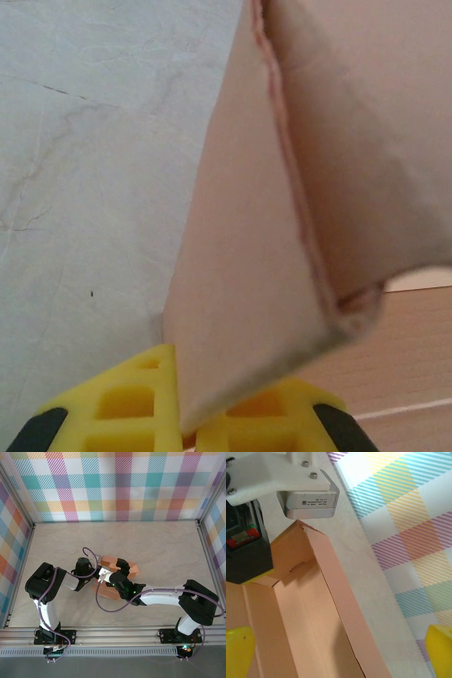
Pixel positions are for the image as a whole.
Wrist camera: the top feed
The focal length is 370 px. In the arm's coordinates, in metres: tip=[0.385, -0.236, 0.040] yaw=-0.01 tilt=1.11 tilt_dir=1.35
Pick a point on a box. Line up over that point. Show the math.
Box: at (247, 284)
Spot straight below the gripper: (187, 367)
Offset right in the image ≈ -0.009 m (measured in the arm's xy plane; from this camera angle, the point appears right of the landing spot)
Offset up in the image ≈ 0.000 m
Image right, in the arm's axes = (cos(yaw), sin(yaw)) = (cos(-0.01), sin(-0.01)) = (1.000, -0.010)
Image up, in the arm's axes = (-sin(yaw), cos(yaw)) = (0.010, 1.000)
Move = offset right · image right + offset up · image up = -0.009 · (1.000, -0.010) + 0.000 · (0.010, 1.000) = (-0.009, 0.000) m
Goal = tip + move = (0.385, -0.236) + (-0.009, 0.000) = (0.376, -0.236) m
Distance to move = √((-0.009)² + 0.000²) = 0.009 m
Lined up to begin with (within 0.02 m)? 0.009 < 0.02, so yes
